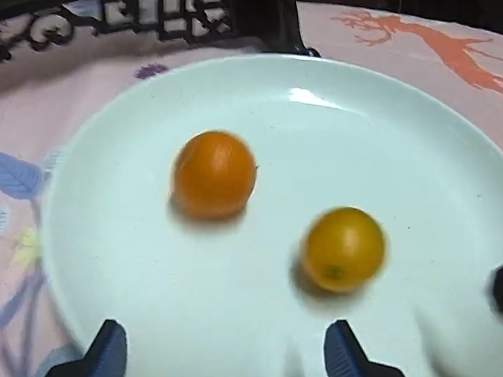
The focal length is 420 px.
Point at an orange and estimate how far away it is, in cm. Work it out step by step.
Pixel: (214, 168)
Edge pixels: (211, 219), (217, 131)
Apparent span = sqrt((217 - 211)**2 + (219 - 131)**2) = 88 px
Physical span ~ 4.1 cm
Distance from the camera = focal length * physical span / apparent span = 420 * 4.1 / 88 = 19.6 cm
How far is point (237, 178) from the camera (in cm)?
18.9
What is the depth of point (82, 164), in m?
0.198
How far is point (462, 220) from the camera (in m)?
0.212
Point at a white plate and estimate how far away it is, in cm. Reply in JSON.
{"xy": [225, 339], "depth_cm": 16.4}
